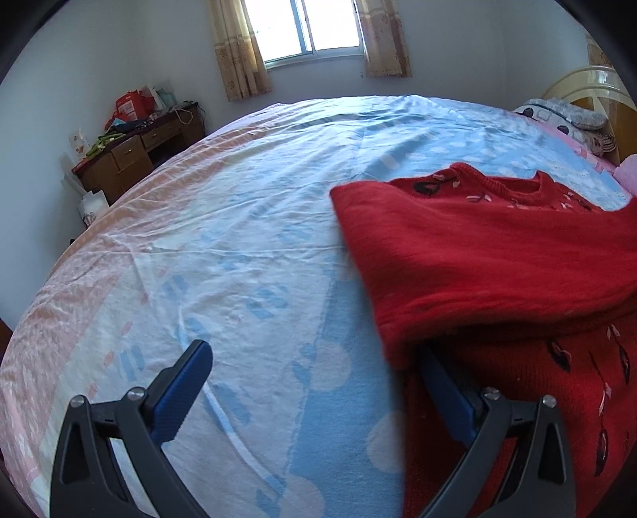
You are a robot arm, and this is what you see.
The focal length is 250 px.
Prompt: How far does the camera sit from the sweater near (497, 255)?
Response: about 4.6 inches

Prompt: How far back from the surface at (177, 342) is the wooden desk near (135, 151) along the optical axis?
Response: about 41.4 inches

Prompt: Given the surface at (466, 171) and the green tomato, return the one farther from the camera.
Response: I don't see any green tomato in this image.

